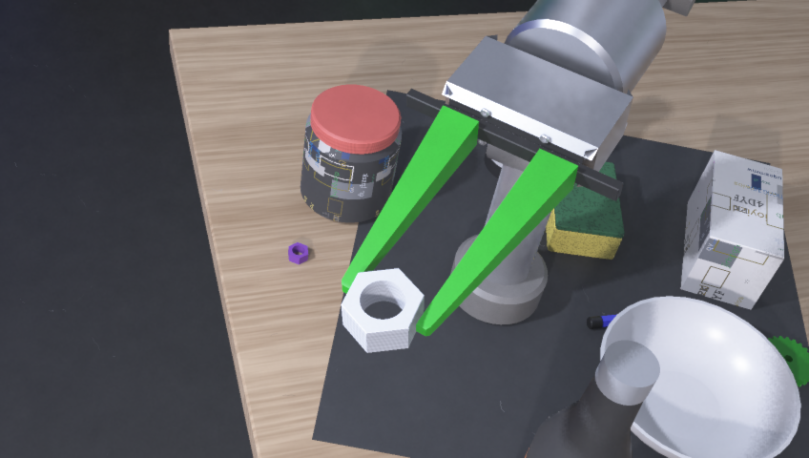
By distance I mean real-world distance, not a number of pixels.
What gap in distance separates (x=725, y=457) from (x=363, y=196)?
1.178ft

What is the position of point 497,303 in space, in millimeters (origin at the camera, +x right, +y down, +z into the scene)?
(75, 61, 787)

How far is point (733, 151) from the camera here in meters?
1.015

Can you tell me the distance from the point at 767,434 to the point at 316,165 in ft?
1.378

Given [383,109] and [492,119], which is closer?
[492,119]

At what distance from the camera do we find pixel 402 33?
3.517 feet

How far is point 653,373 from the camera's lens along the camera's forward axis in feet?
1.660

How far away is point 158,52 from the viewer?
2.409m

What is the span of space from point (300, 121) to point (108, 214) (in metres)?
1.199

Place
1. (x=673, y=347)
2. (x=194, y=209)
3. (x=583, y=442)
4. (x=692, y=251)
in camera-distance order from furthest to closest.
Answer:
(x=194, y=209) → (x=692, y=251) → (x=673, y=347) → (x=583, y=442)

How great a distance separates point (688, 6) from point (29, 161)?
1.809 meters

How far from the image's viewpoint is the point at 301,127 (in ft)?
3.095

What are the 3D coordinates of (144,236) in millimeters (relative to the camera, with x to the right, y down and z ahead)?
(-537, 15, 2001)

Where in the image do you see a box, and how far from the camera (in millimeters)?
[734,230], 826 millimeters

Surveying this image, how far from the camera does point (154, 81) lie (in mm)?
2334

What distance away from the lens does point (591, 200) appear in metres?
0.878

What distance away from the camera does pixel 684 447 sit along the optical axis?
0.748m

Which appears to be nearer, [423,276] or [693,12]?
[423,276]
